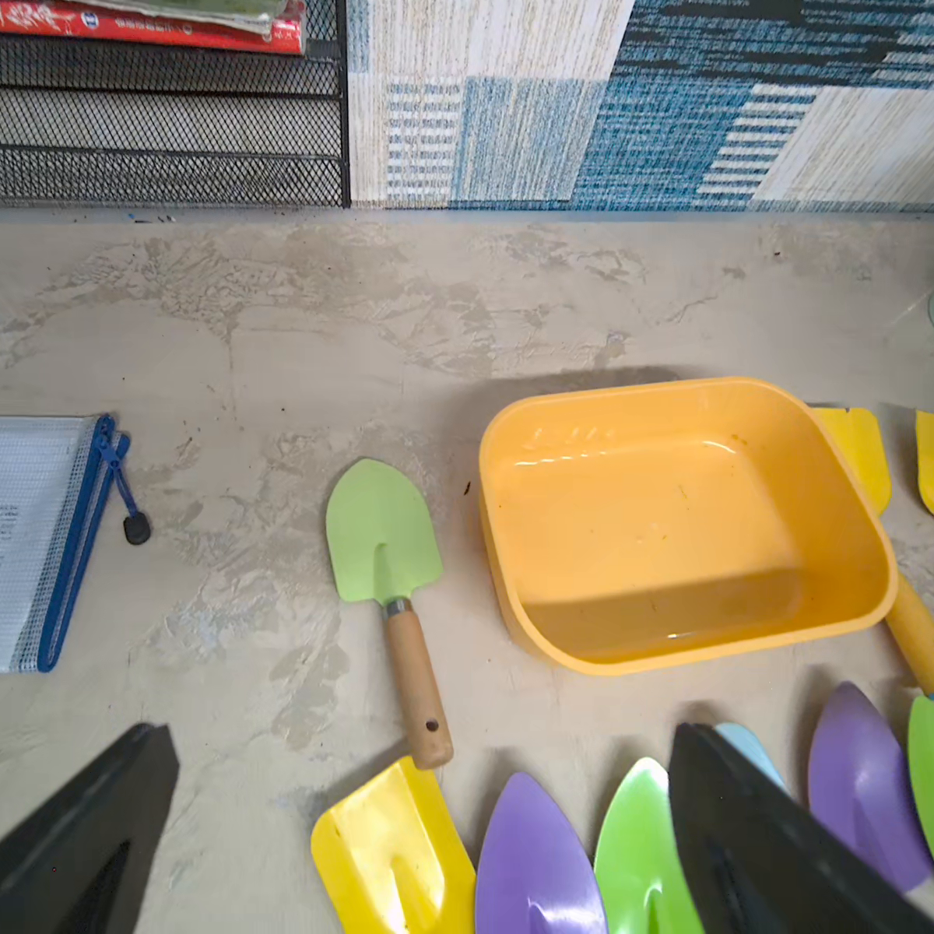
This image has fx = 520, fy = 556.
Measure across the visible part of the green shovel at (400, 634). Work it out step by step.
Actual size ≈ 18.7 cm
Edges: (365, 459), (427, 769)
Size in pixels = √((427 - 365)² + (769 - 459)²) = 316 px
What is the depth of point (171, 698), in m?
0.303
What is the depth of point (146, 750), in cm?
8.4
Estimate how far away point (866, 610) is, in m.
0.307
